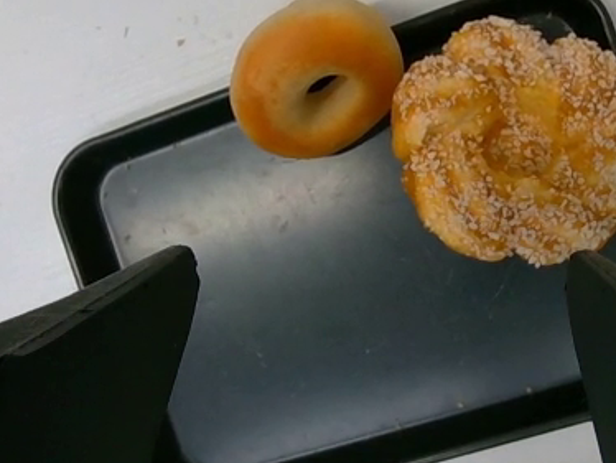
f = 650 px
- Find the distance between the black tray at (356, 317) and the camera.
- 15.4 in.
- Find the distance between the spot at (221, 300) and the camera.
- 16.3 in.
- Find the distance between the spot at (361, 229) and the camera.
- 15.1 in.
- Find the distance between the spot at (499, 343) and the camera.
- 14.6 in.
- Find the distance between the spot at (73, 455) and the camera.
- 4.2 in.
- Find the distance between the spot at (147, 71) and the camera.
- 16.2 in.
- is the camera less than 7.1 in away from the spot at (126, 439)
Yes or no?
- Yes.
